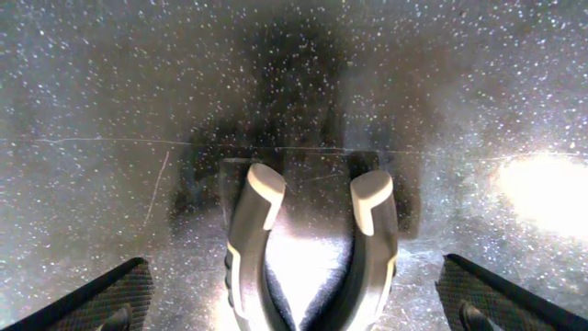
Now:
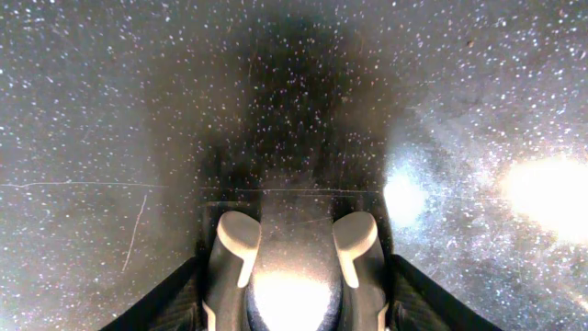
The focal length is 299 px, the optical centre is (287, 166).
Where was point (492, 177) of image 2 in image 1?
[481, 139]
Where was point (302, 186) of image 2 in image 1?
[311, 144]
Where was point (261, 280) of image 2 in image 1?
[273, 232]
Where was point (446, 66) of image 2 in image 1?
[441, 34]
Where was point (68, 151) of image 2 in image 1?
[99, 108]
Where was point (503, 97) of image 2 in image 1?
[491, 63]
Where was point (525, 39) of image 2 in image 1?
[511, 11]
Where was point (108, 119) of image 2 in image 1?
[137, 79]
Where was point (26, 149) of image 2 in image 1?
[61, 106]
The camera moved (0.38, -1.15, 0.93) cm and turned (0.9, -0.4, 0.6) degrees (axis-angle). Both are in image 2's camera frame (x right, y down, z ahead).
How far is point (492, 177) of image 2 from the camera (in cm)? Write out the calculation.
In image 1: (481, 139)
Lens distortion: small
Corrected for the turn = (481, 139) rotated by (-0.9, 0.4, -0.6) degrees = (483, 142)
Disparity in y = 142 − 177 = -35 px
Pixels from centre = 142 − 166 = -24 px
Depth = (focal length × move down − pixels from centre × move ahead) / disparity = (299 × (-1.15) − (-24) × 0.93) / (-35) = (-343.85 − (-22.32)) / (-35) = -321.53 / (-35) = 9.2 cm
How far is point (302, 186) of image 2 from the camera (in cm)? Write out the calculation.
In image 1: (311, 144)
Lens distortion: small
Corrected for the turn = (311, 144) rotated by (-0.9, 0.4, -0.6) degrees = (313, 148)
Disparity in y = 148 − 186 = -38 px
Pixels from centre = 148 − 166 = -18 px
Depth = (focal length × move down − pixels from centre × move ahead) / disparity = (299 × (-1.15) − (-18) × 0.93) / (-38) = (-343.85 − (-16.74)) / (-38) = -327.11 / (-38) = 8.6 cm
